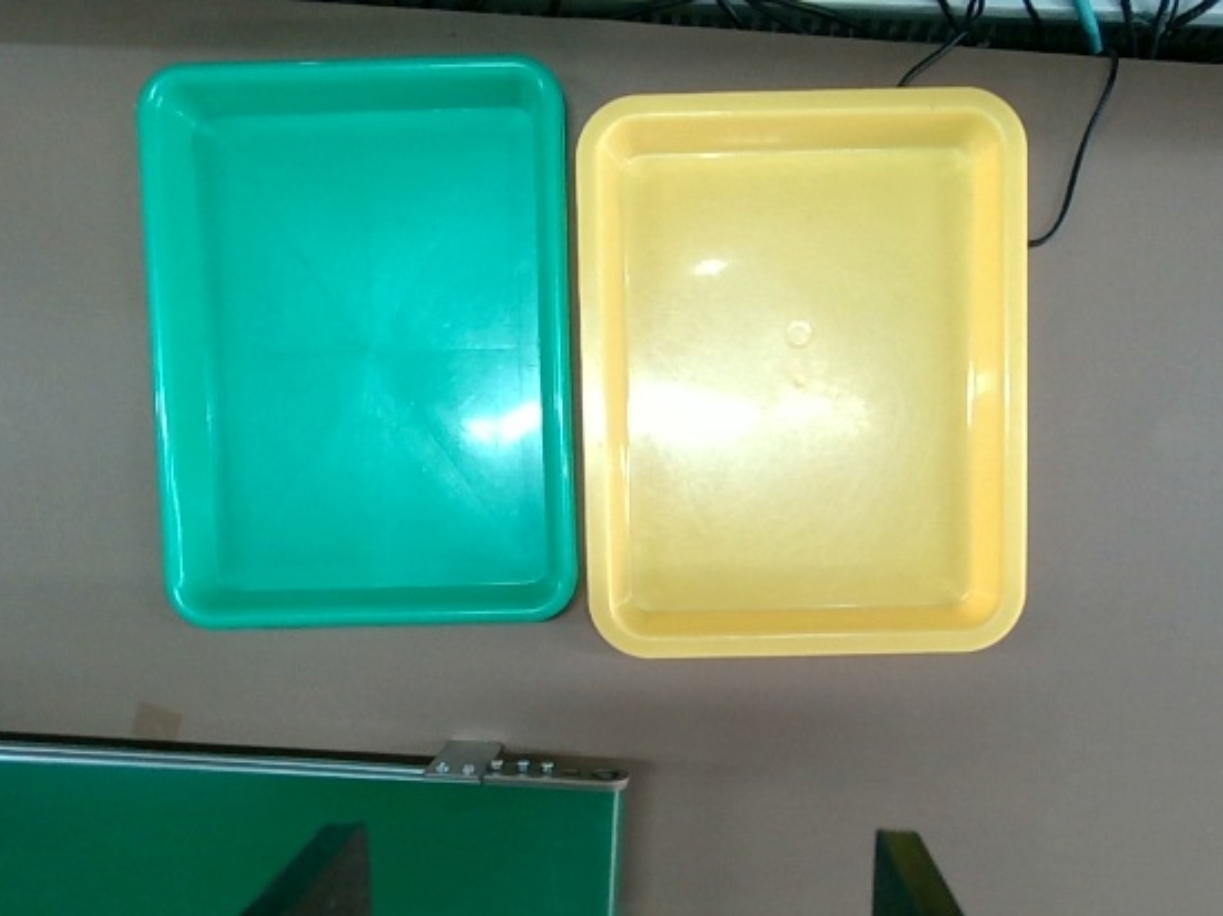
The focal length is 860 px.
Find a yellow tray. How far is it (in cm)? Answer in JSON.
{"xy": [803, 367], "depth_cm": 53.7}
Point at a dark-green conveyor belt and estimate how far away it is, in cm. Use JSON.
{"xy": [492, 912], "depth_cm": 49.0}
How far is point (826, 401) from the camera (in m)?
0.54
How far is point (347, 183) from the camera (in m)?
0.53
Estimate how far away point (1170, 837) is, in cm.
55.8
